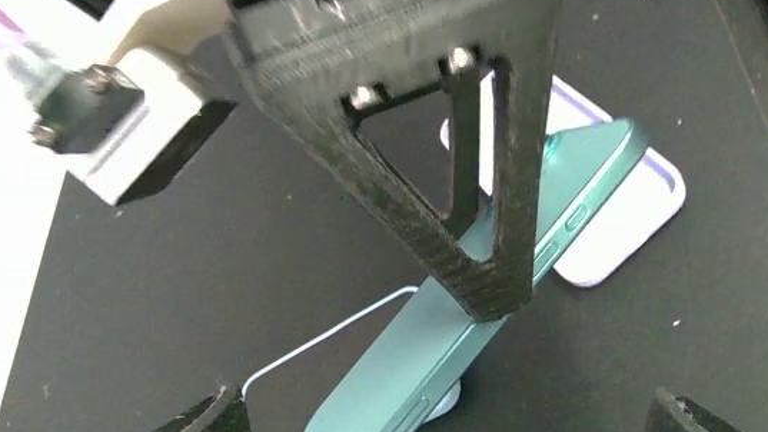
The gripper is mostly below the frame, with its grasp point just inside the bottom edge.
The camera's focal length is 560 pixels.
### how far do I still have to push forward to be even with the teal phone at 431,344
60 millimetres

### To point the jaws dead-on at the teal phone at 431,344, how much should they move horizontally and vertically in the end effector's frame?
left by 5 millimetres and down by 26 millimetres

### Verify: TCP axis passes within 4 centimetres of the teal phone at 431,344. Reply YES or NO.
YES

